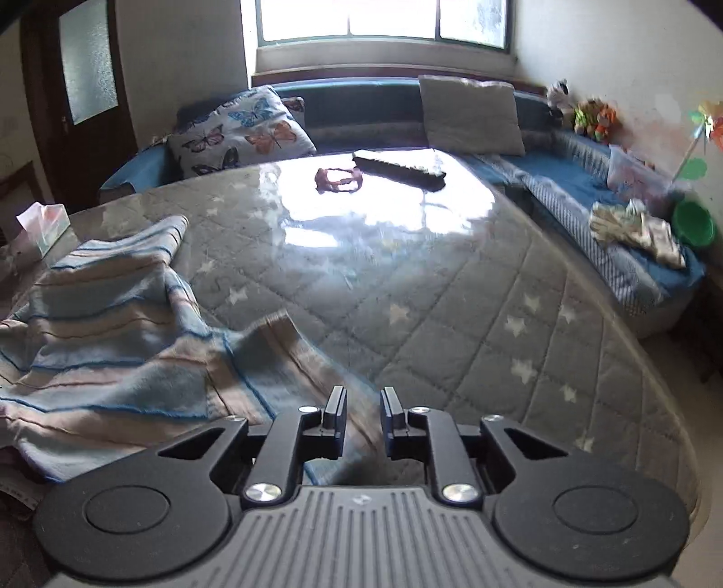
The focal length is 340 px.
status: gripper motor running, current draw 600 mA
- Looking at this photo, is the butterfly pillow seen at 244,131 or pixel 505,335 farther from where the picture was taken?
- The butterfly pillow seen at 244,131, it's more distant.
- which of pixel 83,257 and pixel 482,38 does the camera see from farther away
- Pixel 482,38 is deeper.
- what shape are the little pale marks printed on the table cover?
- stars
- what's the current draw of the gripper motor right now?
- the gripper motor is drawing 600 mA.
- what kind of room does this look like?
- a living room
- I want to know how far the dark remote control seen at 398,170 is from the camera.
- The dark remote control seen at 398,170 sits about 0.50 meters away.
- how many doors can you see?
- there's one door, at the upper left.
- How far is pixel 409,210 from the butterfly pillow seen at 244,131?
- ~1.31 meters
